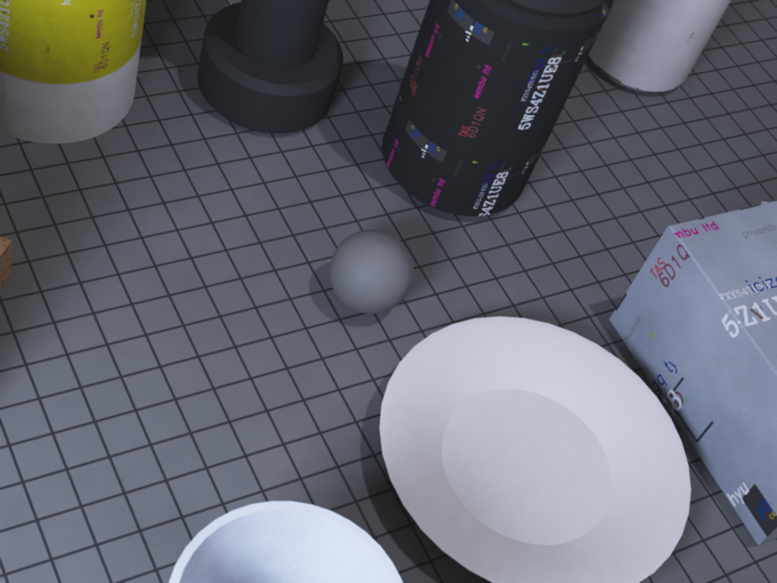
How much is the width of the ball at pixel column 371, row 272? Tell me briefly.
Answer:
Roughly 3.9 cm.
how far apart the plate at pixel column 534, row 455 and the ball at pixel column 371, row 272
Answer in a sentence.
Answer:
It's about 11.1 cm.
